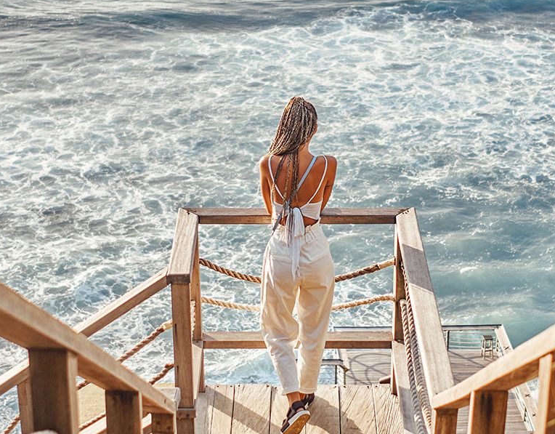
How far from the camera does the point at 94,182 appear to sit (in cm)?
1525

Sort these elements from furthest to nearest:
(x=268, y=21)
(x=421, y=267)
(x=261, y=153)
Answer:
(x=268, y=21) → (x=261, y=153) → (x=421, y=267)

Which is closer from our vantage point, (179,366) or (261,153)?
(179,366)

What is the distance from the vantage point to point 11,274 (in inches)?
513

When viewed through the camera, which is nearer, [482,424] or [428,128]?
[482,424]

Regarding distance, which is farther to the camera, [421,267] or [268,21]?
[268,21]

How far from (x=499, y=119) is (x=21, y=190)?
8.96 meters

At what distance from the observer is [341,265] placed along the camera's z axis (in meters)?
13.3

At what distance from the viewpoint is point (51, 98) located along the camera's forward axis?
18290 mm

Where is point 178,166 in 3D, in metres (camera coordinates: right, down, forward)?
(-1.74, -0.88, 15.75)

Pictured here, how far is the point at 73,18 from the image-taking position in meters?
22.7

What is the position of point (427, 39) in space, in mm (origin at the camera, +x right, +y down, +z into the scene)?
(3601, -4254, 21369)

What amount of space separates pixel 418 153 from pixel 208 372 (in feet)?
21.7

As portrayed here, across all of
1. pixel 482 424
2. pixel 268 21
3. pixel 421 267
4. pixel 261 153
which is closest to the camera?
pixel 482 424

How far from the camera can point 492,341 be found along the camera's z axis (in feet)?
38.4

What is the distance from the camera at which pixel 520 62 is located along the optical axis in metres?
19.9

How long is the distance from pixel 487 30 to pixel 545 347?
2160 cm

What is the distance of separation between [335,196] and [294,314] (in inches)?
392

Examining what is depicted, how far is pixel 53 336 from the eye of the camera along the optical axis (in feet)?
4.84

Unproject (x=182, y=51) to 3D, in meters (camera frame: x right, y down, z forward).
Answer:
(-2.19, -3.81, 20.67)

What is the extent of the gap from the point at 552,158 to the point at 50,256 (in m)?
8.84

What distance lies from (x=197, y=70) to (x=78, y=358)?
18462 millimetres

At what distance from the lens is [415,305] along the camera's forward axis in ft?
12.0
